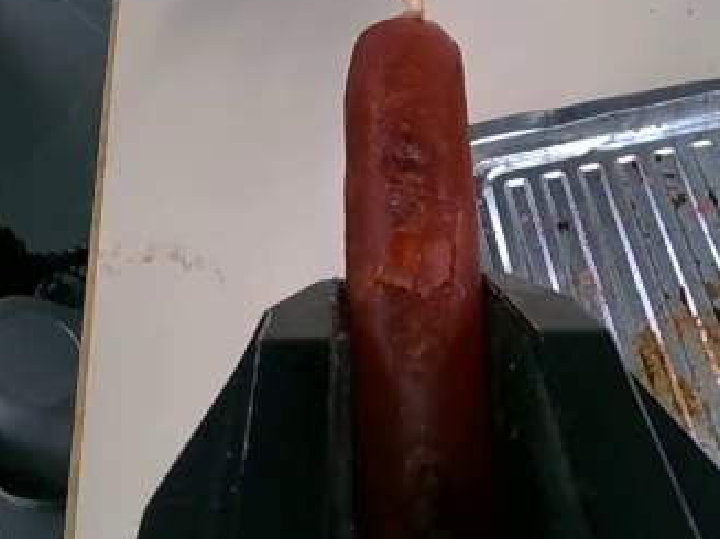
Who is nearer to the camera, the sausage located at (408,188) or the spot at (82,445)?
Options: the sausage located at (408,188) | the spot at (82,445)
the sausage located at (408,188)
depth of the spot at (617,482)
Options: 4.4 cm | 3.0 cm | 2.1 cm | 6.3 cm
6.3 cm
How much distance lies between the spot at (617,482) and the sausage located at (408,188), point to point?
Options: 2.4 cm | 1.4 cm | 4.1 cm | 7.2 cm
4.1 cm
